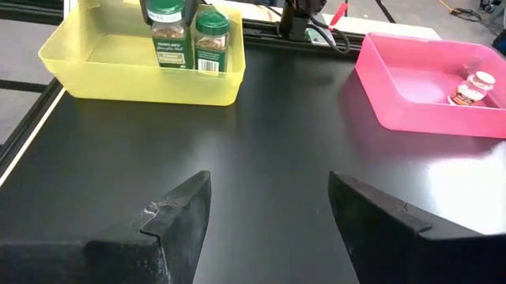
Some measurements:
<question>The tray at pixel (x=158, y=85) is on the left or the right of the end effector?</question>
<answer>The tray at pixel (x=158, y=85)? left.</answer>
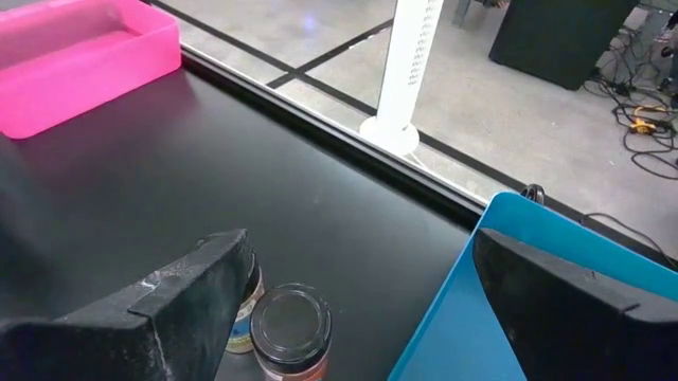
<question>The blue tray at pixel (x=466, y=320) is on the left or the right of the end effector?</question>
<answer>The blue tray at pixel (x=466, y=320)? right.</answer>
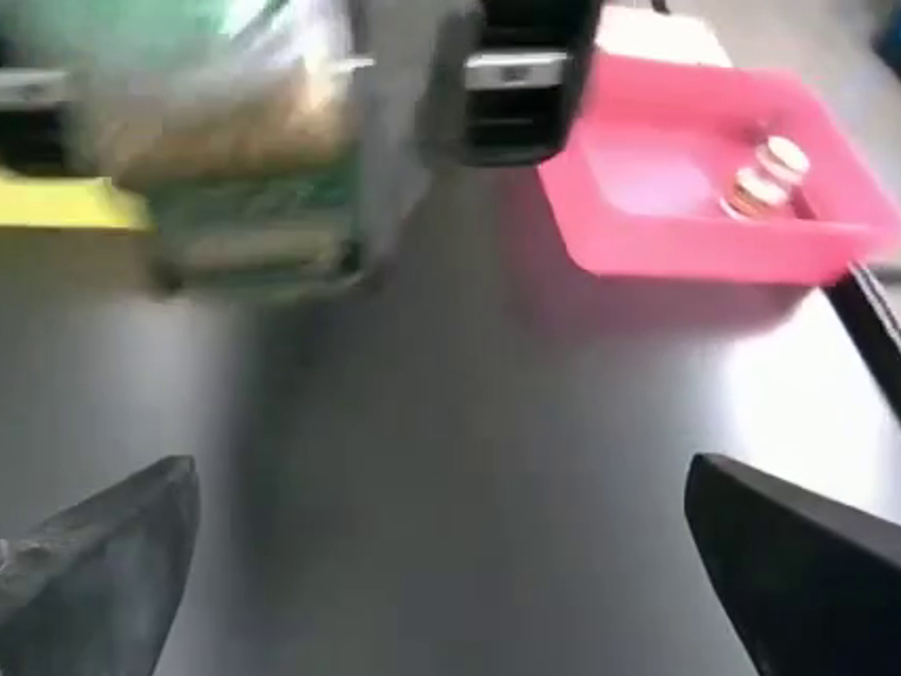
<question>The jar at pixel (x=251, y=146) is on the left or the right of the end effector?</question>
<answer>The jar at pixel (x=251, y=146)? left.</answer>
